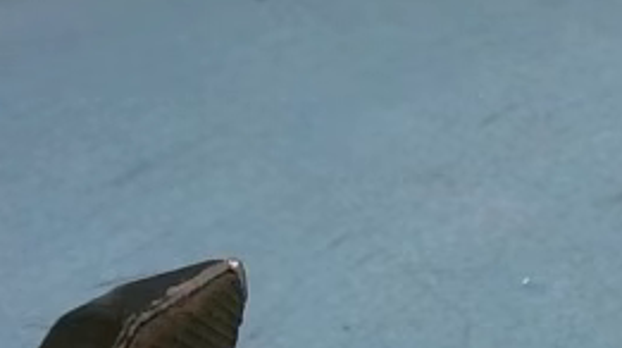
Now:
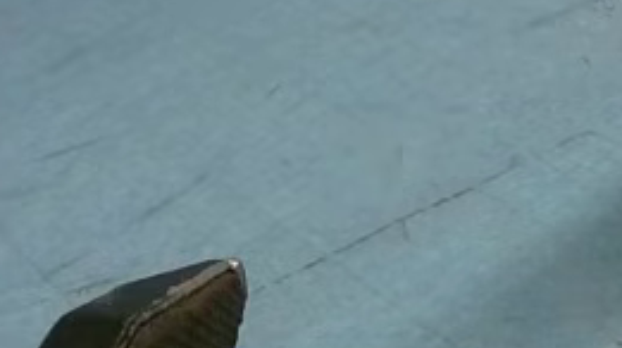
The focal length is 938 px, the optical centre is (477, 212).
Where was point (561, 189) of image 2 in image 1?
out of view
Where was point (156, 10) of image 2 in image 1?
[226, 132]
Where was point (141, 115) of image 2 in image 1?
[199, 251]
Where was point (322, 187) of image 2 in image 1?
out of view
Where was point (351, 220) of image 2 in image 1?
out of view
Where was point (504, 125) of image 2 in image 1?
[582, 313]
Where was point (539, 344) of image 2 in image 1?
out of view
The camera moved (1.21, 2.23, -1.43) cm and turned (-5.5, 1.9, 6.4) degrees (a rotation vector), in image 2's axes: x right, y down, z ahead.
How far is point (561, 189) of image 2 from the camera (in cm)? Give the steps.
Same point in image 1: out of view, so can't triangulate
Estimated depth ~ 21.6 cm
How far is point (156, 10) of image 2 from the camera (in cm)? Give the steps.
Same point in image 1: (226, 132)
Lens distortion: small
Corrected for the turn = (226, 132) rotated by (5.5, -1.9, -6.4) degrees = (177, 70)
Disparity in y = 70 - 10 = 60 px
Pixels from centre = 70 - 212 = -142 px
Depth = (focal length * move down - pixels from centre * move ahead) / disparity = (938 * 2.23 - (-142) * (-1.43)) / 60 = (2091.74 - 203.06) / 60 = 1888.68 / 60 = 31.5 cm
